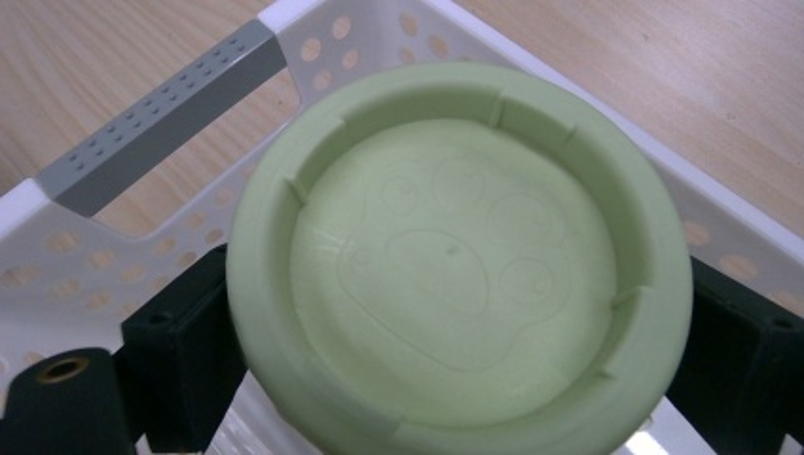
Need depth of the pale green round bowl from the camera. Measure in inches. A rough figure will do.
3 in

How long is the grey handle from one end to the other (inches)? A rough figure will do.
3 in

